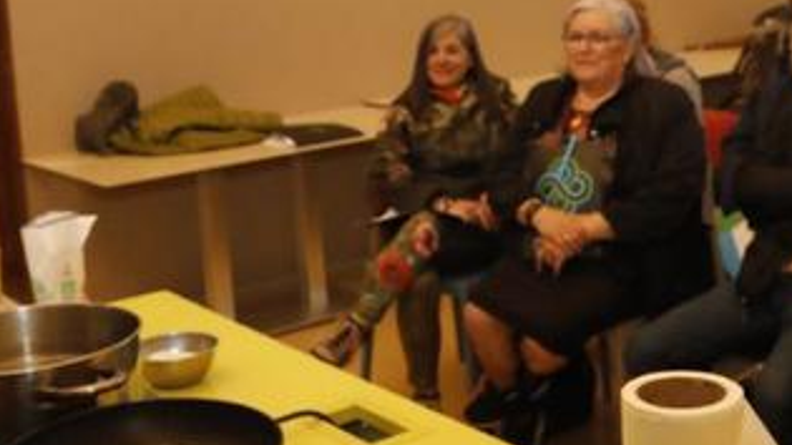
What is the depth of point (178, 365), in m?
1.78
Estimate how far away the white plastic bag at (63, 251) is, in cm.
194.7
